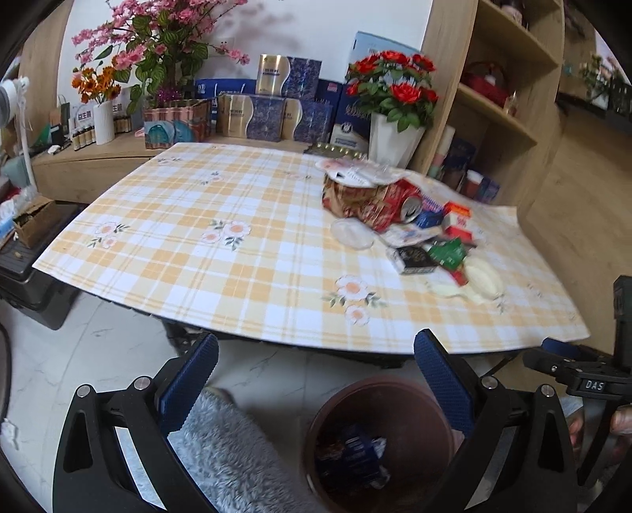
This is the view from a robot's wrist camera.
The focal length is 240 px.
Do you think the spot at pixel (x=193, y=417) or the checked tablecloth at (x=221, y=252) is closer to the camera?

the spot at pixel (x=193, y=417)

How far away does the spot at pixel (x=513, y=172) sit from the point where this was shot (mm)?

668 mm

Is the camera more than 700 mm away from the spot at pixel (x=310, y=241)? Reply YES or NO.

NO

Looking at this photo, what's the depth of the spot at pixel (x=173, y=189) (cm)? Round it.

37 cm

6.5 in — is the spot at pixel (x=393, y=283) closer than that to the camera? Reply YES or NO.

NO

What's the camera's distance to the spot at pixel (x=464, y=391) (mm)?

61 mm

